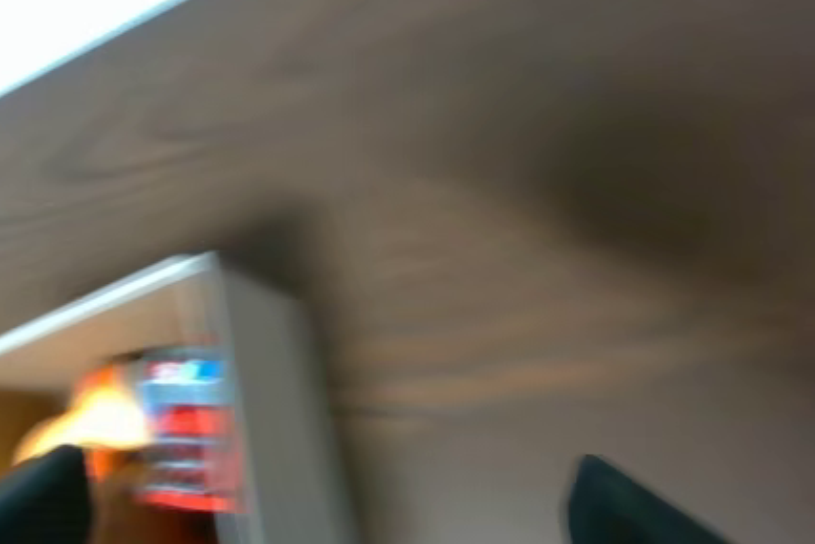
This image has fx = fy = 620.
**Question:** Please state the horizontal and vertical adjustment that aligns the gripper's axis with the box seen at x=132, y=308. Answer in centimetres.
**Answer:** Move the gripper 9.1 centimetres left and 6.7 centimetres down.

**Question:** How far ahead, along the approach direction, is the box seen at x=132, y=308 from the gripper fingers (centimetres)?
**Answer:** 19.1 centimetres in the pointing direction.

